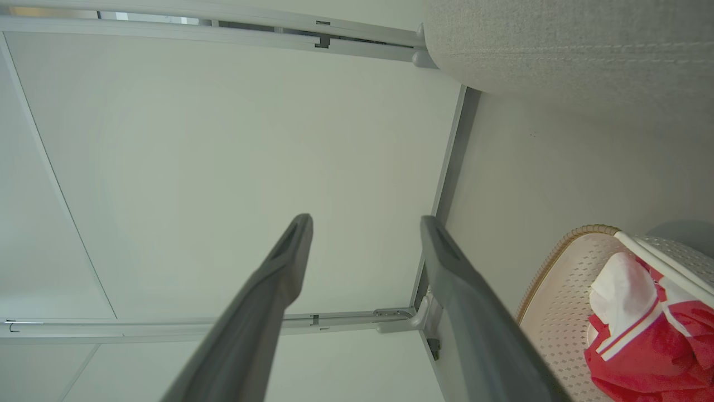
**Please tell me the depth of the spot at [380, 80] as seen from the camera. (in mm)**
759

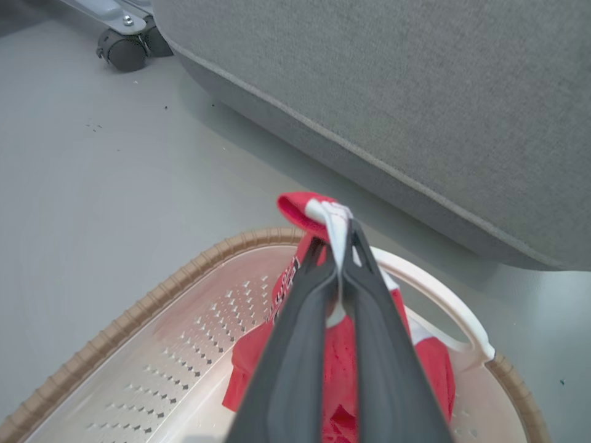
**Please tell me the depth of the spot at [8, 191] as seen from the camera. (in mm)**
354

